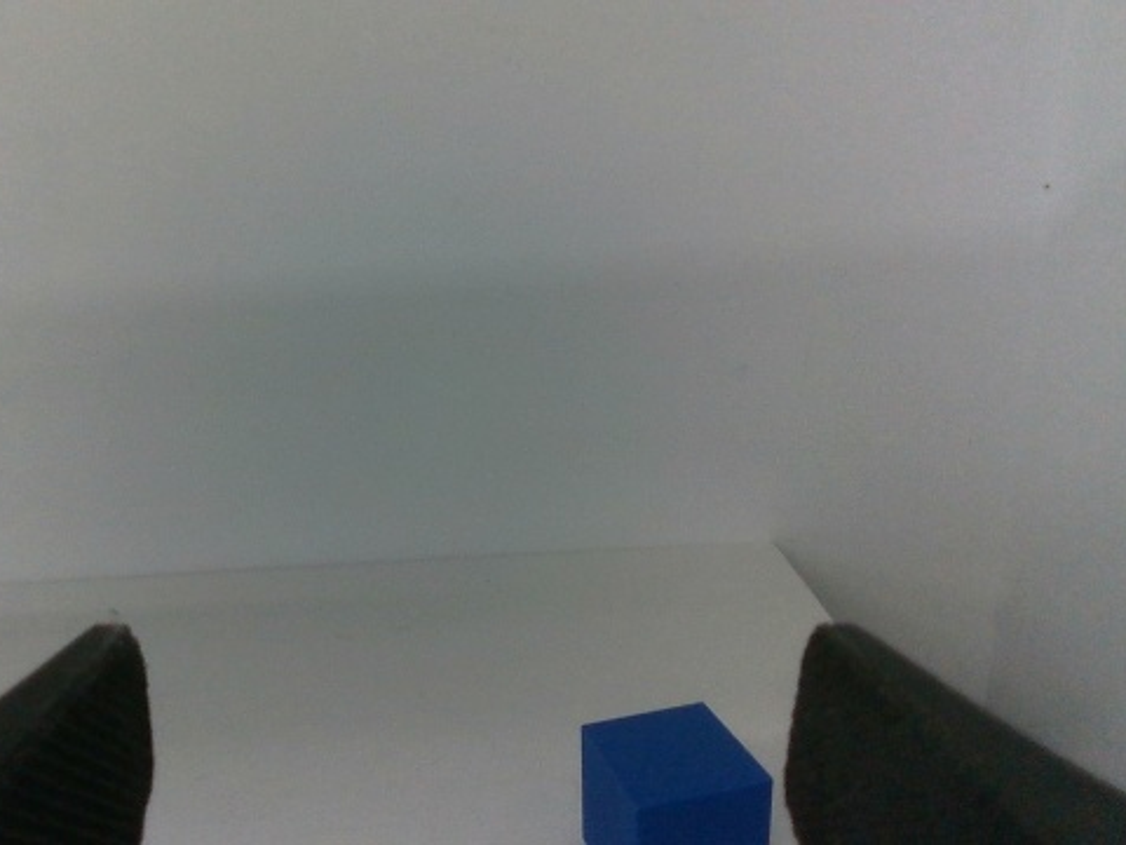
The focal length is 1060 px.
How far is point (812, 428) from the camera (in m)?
0.651
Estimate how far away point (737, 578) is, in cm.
62.7
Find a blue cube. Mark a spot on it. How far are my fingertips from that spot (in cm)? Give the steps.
Where the fingertips would meet: pixel (474, 703), depth ≈ 11.9 cm
Blue cube: pixel (674, 778), depth ≈ 34.3 cm
Ahead = object depth − fingertip depth = 34.3 − 11.9 = 22.4 cm
Right of the fingertips ≈ 7.7 cm
Down from the fingertips ≈ 8.4 cm
Total distance = √(ahead² + right² + down²) = √(22.4² + 7.7² + 8.4²) = 25.1 cm
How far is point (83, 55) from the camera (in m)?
0.580
